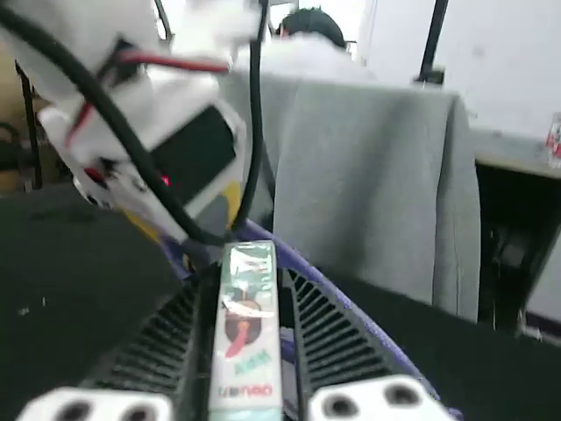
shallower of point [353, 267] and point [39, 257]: point [39, 257]
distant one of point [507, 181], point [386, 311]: point [507, 181]
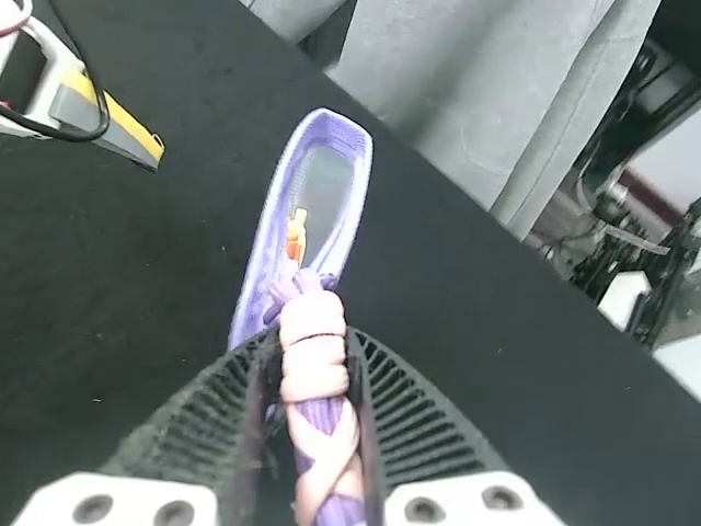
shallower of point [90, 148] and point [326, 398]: point [326, 398]
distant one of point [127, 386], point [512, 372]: point [512, 372]
